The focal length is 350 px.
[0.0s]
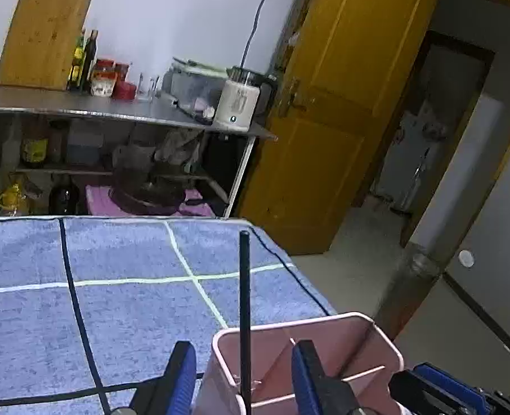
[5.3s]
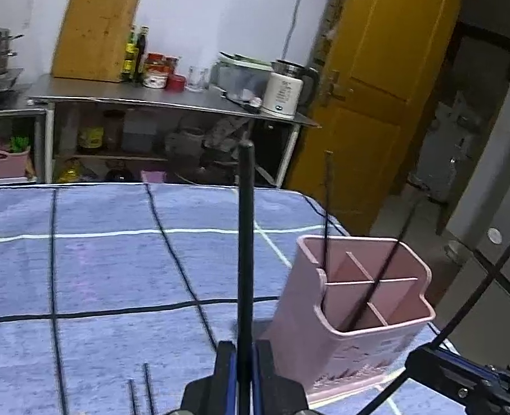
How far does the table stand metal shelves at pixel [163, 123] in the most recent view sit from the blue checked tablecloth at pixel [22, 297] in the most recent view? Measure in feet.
4.5
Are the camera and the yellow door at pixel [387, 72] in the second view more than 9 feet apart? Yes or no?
No
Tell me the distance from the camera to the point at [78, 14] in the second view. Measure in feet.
3.9
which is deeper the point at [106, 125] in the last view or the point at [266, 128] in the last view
point at [266, 128] in the last view
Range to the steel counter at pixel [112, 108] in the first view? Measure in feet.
3.7
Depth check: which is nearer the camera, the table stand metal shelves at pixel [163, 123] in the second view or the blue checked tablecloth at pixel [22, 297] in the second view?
blue checked tablecloth
